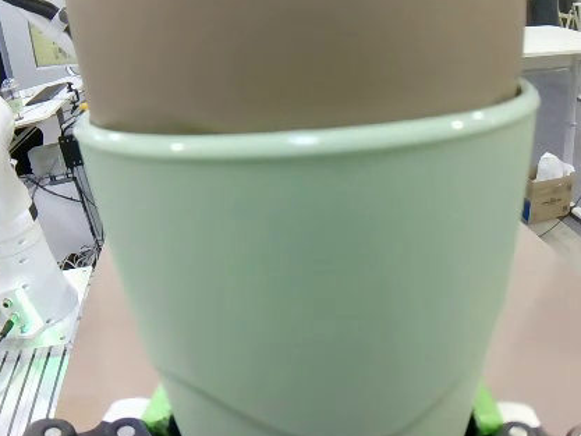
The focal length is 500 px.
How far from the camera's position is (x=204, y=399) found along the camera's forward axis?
7.7 cm

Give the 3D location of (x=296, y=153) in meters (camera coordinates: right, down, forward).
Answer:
(0.001, -0.007, 0.052)

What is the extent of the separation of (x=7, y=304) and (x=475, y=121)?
88.4cm

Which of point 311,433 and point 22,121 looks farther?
point 22,121

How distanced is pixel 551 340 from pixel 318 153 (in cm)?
49.6

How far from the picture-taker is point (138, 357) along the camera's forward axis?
0.526 meters

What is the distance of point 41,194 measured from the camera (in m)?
2.317

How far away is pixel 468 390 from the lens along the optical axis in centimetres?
8.4

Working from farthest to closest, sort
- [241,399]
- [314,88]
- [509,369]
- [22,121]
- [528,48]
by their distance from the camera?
1. [22,121]
2. [528,48]
3. [509,369]
4. [241,399]
5. [314,88]

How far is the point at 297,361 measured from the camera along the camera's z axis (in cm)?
6.7

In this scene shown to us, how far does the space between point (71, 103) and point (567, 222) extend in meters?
2.589

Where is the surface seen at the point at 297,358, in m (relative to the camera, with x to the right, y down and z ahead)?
(0.001, 0.019, 0.066)

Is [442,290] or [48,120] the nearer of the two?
[442,290]

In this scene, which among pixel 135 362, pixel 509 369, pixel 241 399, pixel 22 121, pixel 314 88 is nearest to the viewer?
pixel 314 88

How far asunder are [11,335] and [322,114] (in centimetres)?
88.7

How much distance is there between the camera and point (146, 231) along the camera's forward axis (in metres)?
0.063

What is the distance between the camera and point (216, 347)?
0.069 meters

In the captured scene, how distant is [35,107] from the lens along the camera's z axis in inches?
91.51

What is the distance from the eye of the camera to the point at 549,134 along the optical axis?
3.081 meters

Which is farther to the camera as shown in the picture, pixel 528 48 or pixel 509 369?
pixel 528 48

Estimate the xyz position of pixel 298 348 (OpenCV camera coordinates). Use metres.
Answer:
(0.001, 0.017, 0.065)

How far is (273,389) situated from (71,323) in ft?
2.770

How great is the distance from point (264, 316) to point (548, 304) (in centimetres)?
52.9
